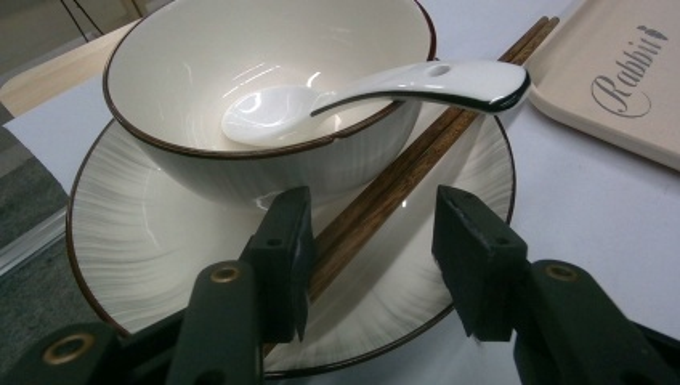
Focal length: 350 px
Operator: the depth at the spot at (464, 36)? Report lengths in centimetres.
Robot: Roughly 24.9 cm.
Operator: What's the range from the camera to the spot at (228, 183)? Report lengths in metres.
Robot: Roughly 0.103 m.
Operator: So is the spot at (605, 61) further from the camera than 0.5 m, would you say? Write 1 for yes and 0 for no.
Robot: 0
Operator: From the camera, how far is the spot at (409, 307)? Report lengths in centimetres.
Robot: Roughly 12.2 cm.
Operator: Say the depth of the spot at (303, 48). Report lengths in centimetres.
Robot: Roughly 16.9 cm.
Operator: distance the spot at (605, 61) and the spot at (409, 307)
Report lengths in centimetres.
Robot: Roughly 21.1 cm.
